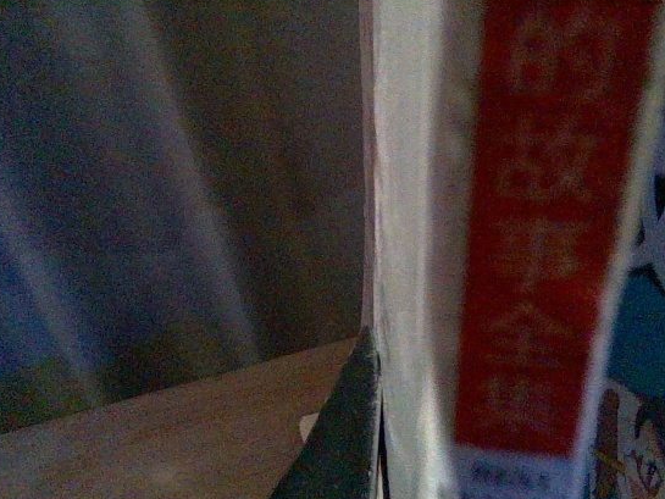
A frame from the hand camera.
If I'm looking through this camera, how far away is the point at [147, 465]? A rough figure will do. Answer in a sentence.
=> It's roughly 281 mm from the lens.
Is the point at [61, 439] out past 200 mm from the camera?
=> yes
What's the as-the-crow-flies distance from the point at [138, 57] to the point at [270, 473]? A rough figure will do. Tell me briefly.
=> Approximately 310 mm.
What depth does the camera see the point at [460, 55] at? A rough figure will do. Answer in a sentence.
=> The camera is 64 mm from the point at [460, 55].
